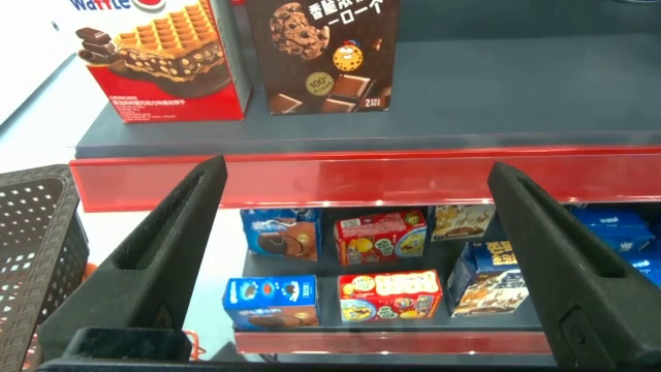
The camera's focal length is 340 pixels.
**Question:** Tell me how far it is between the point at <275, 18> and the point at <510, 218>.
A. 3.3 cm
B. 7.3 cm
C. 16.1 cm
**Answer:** C. 16.1 cm

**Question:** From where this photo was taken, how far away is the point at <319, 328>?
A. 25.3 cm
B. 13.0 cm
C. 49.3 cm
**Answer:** C. 49.3 cm

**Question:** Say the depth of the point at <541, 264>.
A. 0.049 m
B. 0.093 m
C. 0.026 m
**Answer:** B. 0.093 m

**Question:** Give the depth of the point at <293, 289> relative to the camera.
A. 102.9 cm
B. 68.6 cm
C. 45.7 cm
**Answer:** C. 45.7 cm

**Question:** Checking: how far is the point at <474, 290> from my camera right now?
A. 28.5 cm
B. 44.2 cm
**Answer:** B. 44.2 cm

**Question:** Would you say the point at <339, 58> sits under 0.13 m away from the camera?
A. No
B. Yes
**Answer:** A. No

